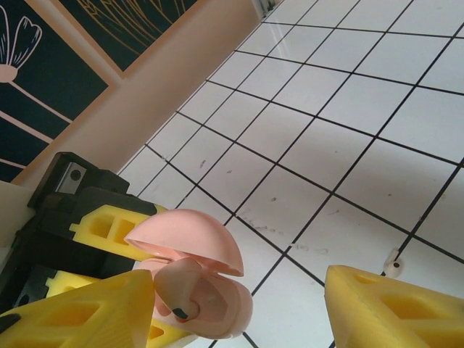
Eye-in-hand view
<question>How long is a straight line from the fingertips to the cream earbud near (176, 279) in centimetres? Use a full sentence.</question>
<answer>The distance separating the cream earbud near (176, 279) from the fingertips is 2 centimetres.</answer>
